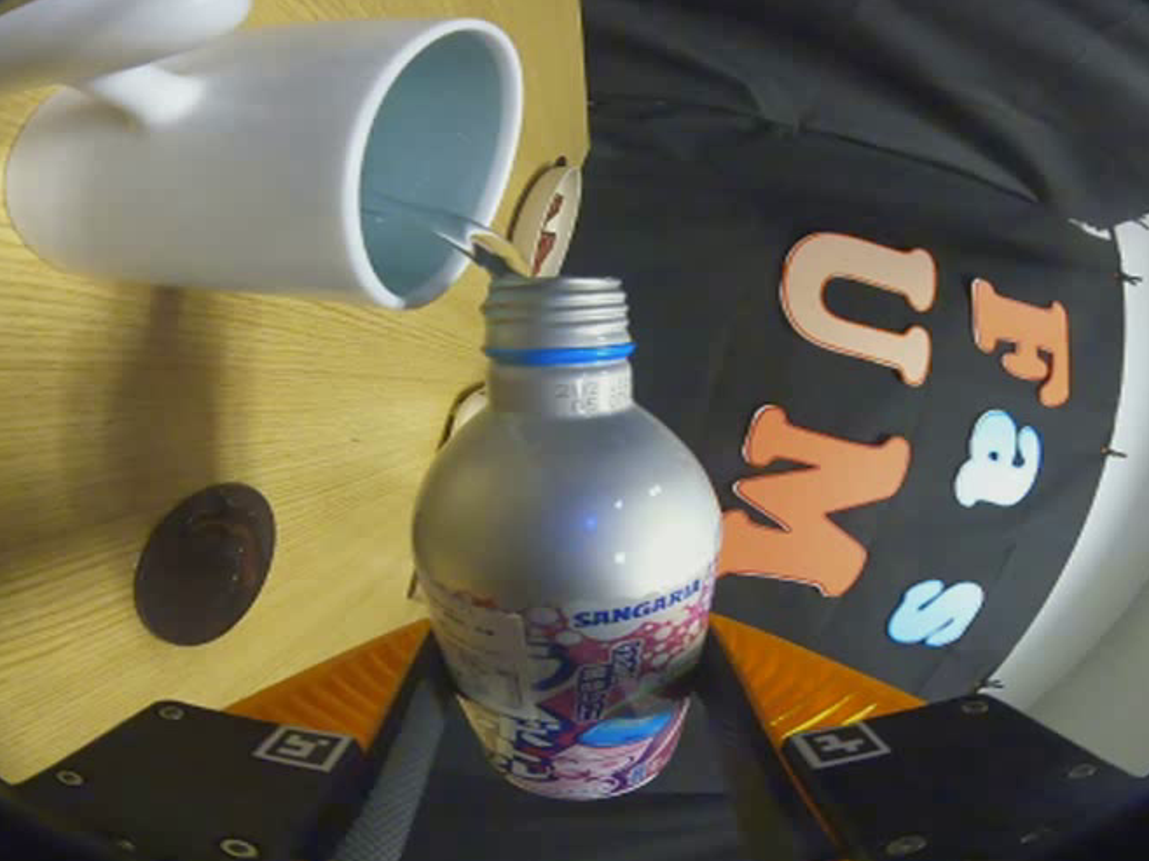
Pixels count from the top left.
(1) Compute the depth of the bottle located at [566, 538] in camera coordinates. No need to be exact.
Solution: The camera is 4 in from the bottle located at [566, 538].
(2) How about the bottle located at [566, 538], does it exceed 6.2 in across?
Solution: no
